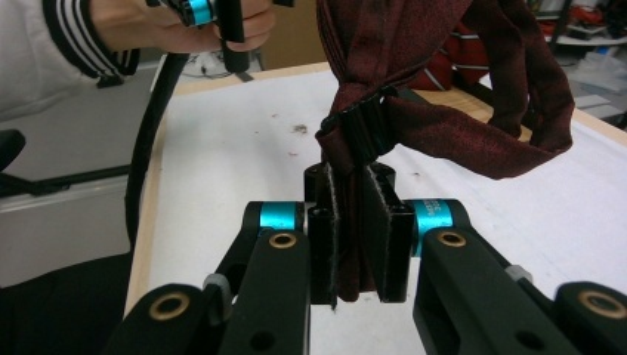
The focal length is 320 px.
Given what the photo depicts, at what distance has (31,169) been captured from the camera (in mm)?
1487

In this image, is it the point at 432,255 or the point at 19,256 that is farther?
the point at 19,256

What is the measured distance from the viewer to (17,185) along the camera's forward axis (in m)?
1.305

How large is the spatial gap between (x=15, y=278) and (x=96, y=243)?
0.790ft

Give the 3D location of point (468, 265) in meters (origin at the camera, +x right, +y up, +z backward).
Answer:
(0.029, -0.017, -0.061)

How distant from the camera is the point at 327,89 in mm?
503

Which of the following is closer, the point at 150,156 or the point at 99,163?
the point at 150,156

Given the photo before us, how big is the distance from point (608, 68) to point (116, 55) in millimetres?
2854

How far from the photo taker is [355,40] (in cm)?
9.5

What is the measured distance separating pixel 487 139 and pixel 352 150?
36mm

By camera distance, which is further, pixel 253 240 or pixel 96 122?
pixel 96 122

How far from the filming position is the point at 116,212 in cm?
125.4

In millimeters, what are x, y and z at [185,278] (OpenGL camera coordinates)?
(-99, -79, -249)

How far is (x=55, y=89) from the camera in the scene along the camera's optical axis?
304 mm

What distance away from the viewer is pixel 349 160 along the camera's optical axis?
0.311 ft

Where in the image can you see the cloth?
[470, 141]

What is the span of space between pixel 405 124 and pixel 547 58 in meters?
0.054

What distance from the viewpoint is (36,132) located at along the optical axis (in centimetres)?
176.1
